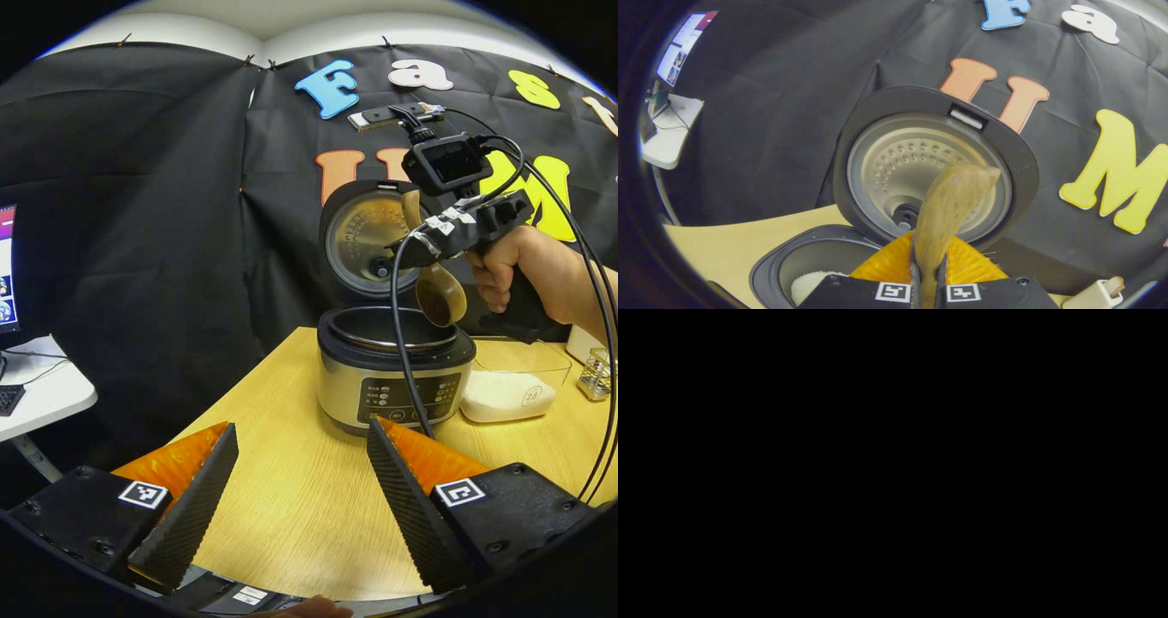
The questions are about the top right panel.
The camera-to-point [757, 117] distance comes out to 62.0 centimetres.
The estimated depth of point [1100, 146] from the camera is 30.7 centimetres.
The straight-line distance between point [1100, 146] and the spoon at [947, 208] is 54.0 centimetres.
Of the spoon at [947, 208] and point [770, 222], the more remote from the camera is point [770, 222].
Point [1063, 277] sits 29.1 centimetres from the camera.
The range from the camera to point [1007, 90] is 50.5 centimetres.
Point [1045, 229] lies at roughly 36.8 centimetres from the camera.
